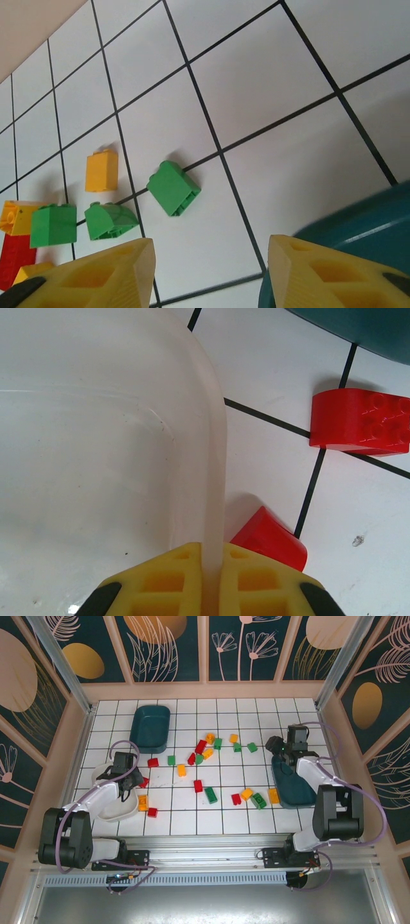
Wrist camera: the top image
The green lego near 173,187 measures 41 millimeters across.
